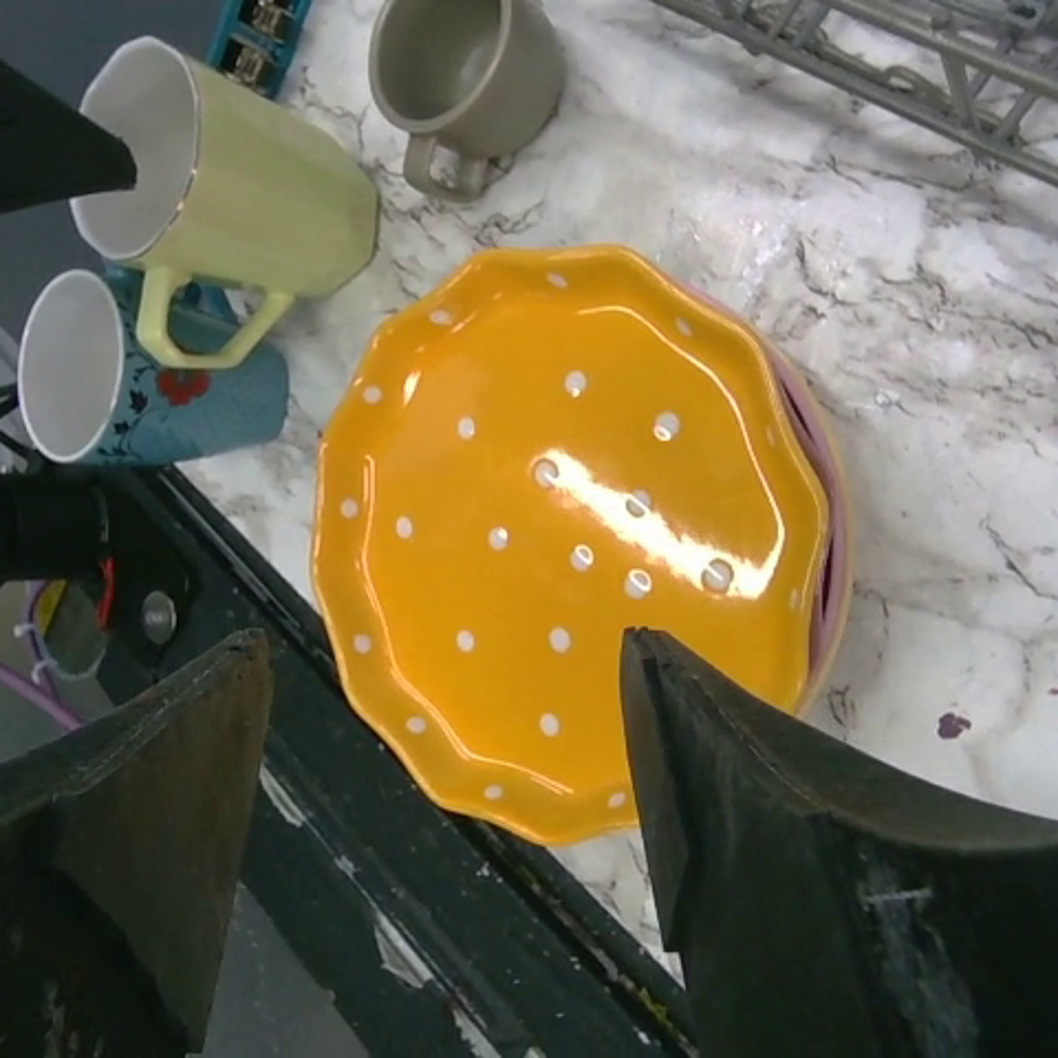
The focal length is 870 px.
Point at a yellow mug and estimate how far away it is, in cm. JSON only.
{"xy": [243, 199], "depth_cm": 32.9}
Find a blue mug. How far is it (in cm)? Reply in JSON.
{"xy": [95, 397], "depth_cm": 37.9}
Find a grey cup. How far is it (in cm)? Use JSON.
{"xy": [448, 82], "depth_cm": 35.9}
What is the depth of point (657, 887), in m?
0.129
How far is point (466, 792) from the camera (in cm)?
30.7
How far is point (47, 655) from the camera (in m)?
0.564
